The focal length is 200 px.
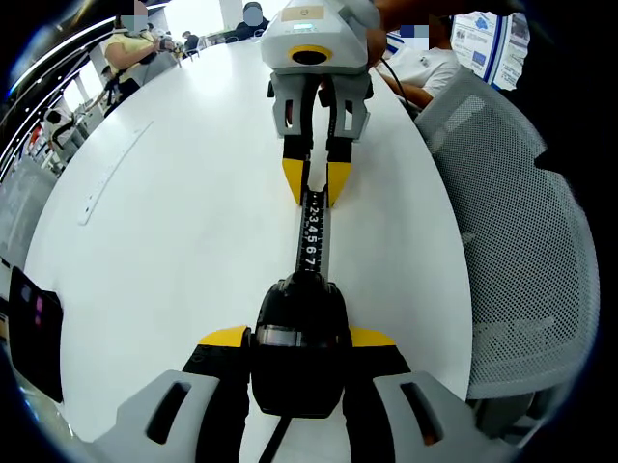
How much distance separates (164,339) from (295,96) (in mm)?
263

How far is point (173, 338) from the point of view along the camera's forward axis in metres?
0.151

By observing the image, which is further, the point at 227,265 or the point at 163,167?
the point at 163,167

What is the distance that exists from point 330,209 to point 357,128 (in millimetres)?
88

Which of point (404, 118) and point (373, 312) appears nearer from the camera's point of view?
point (373, 312)

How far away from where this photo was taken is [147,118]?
0.379 metres

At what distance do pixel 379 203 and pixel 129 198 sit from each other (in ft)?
1.199

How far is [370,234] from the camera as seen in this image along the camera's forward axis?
0.200 meters

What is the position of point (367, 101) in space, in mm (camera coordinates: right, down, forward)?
(126, -263, 328)

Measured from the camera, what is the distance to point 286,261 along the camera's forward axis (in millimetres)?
189

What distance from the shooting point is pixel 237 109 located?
1.077 ft

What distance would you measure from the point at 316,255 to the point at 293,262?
2.4cm

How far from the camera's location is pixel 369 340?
0.088 meters

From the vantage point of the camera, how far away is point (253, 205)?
217 mm

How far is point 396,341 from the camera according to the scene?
154mm

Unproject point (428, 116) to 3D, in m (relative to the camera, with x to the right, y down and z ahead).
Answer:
(0.222, -0.211, 0.269)

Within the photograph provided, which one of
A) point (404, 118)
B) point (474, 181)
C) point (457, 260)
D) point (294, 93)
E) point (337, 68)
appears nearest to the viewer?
point (337, 68)
